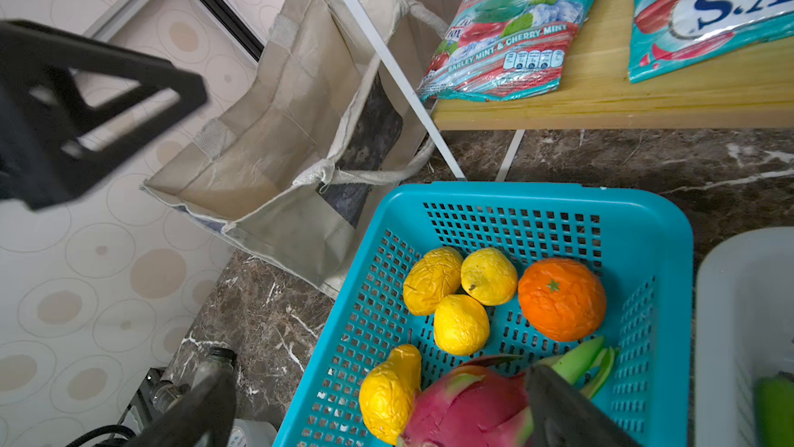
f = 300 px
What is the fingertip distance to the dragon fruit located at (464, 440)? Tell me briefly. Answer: Roughly 16.3 cm.
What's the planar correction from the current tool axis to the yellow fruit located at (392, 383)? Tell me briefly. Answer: Move 1.2 cm right and 17.7 cm down.
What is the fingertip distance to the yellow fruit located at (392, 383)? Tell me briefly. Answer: Roughly 21.6 cm.
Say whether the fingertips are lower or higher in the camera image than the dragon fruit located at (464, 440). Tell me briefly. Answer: In the camera image, the fingertips appear higher than the dragon fruit located at (464, 440).
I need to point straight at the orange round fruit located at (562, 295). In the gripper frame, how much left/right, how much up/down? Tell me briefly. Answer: Move 15.2 cm right and 8.2 cm down.
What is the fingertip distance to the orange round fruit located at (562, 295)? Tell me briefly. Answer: Roughly 21.6 cm.
